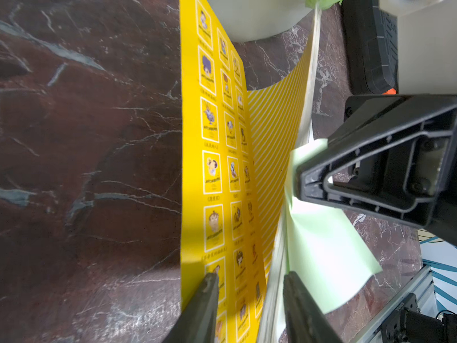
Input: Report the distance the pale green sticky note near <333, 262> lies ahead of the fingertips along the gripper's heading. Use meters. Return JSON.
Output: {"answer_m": 0.011}
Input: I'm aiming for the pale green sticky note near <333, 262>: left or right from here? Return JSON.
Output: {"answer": "right"}
